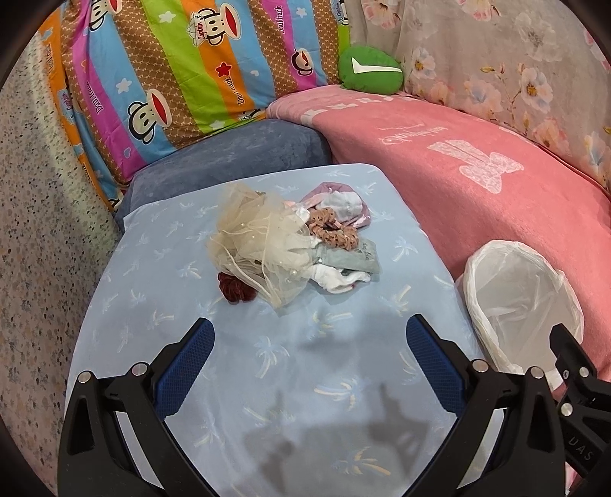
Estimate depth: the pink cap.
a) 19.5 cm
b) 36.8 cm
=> b) 36.8 cm
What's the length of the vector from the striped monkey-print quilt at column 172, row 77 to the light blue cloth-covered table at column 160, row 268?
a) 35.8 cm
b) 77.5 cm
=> b) 77.5 cm
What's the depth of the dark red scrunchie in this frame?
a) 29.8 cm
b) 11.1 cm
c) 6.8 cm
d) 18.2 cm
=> a) 29.8 cm
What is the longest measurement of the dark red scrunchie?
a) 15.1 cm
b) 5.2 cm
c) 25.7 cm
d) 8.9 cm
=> b) 5.2 cm
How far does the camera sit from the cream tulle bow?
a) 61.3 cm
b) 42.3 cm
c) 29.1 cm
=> c) 29.1 cm
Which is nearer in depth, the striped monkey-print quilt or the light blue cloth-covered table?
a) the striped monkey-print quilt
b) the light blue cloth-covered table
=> b) the light blue cloth-covered table
